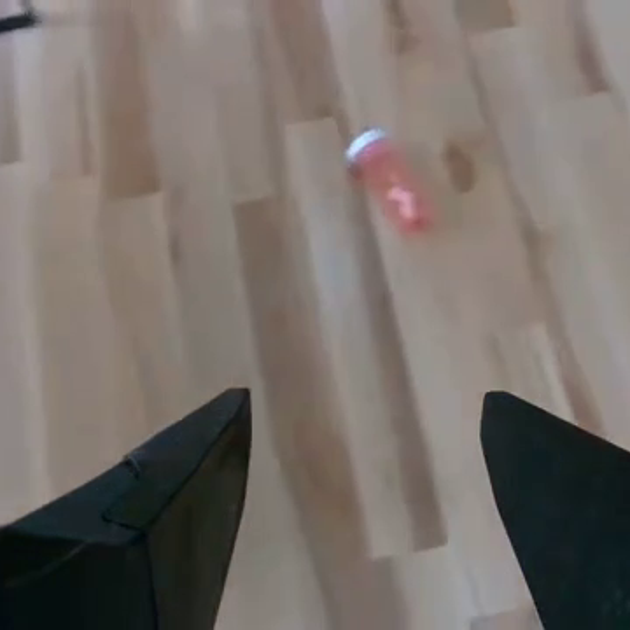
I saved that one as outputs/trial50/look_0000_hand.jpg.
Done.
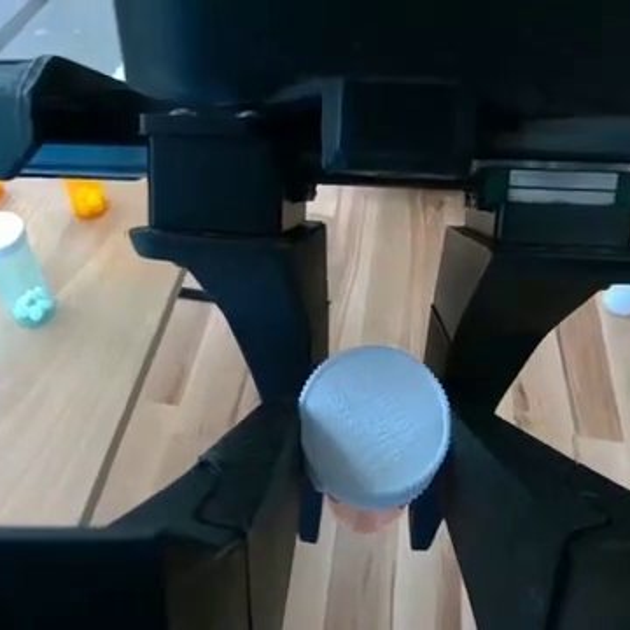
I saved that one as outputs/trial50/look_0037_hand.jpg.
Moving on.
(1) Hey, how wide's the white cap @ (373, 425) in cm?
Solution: 2.5 centimeters
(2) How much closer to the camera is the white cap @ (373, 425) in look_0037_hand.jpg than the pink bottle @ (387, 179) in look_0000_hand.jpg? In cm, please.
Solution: 27.5 centimeters
